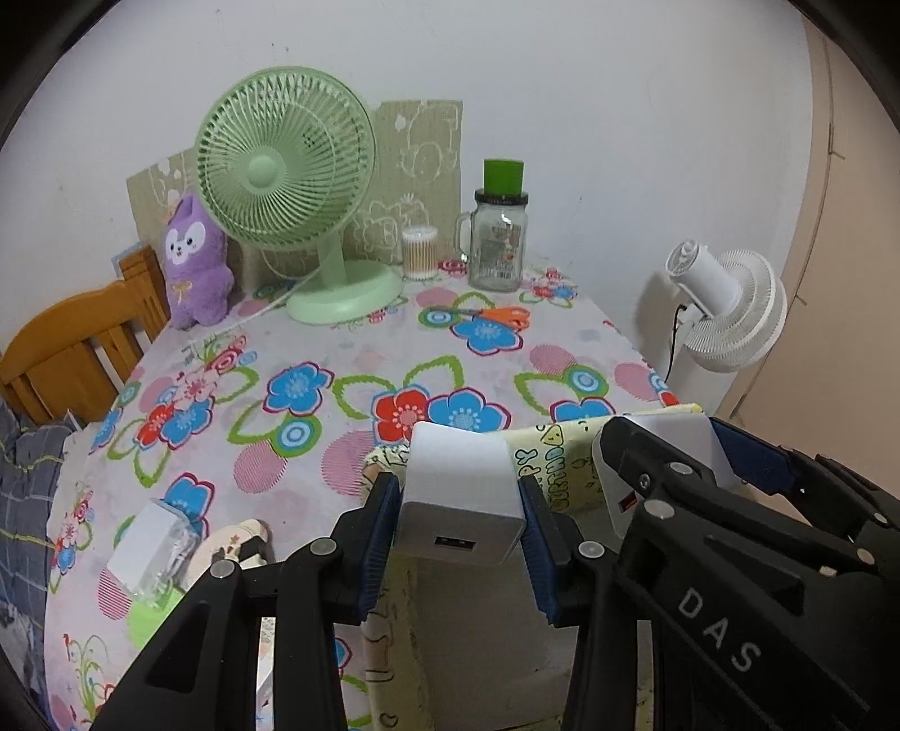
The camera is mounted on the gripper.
please estimate depth for the small white charger at pixel (x=460, y=509)
Answer: 96 millimetres.
Am I right that the small white charger at pixel (x=460, y=509) is wider than 81 millimetres? True or false?
Answer: False.
How far from the camera would you say the fan at pixel (x=286, y=145) is?
Answer: 235 millimetres.
